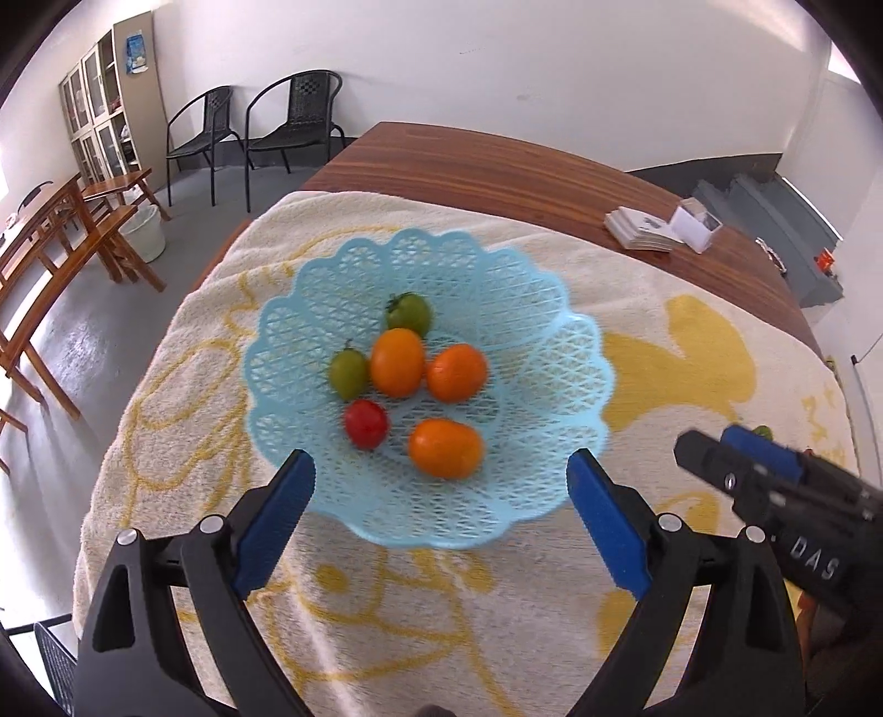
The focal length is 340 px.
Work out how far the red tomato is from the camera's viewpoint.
18.8 centimetres.
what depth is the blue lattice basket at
21.4 centimetres.
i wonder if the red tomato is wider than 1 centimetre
Yes.
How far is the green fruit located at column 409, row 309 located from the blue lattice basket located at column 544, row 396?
10.7 centimetres.
